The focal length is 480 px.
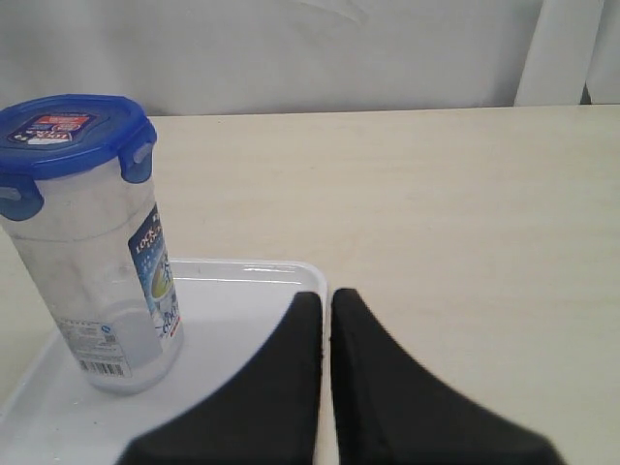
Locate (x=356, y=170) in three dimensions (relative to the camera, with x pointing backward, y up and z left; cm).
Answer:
(-55.9, 5.1, -5.5)

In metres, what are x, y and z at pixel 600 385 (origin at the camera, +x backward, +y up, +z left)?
(-0.312, -0.111, -0.189)

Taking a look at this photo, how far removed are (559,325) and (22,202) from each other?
0.351 m

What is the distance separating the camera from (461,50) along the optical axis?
2.240 ft

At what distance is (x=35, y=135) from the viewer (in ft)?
0.689

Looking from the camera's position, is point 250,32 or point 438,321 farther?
point 250,32

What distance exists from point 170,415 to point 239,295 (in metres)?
0.108

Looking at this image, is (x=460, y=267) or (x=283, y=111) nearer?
(x=460, y=267)

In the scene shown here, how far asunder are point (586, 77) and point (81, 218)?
68.5 centimetres

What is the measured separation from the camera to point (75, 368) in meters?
0.332

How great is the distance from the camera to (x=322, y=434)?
0.954 ft

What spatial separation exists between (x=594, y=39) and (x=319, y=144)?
0.381 m

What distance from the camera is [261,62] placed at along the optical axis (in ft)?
2.265

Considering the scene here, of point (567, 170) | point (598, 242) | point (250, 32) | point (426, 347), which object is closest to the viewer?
point (426, 347)

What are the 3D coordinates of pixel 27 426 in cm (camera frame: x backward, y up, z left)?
(-29.5, -13.1, 17.2)

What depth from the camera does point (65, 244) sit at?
219mm

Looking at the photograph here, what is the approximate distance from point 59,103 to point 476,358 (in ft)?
0.983

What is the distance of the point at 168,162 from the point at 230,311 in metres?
0.276

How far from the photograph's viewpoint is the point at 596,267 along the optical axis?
1.333 ft

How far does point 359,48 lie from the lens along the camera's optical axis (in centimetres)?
68.5

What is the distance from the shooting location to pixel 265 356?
0.271 feet

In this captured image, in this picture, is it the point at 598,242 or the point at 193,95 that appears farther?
the point at 193,95

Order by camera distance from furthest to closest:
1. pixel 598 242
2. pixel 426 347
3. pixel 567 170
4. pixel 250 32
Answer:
pixel 250 32
pixel 567 170
pixel 598 242
pixel 426 347
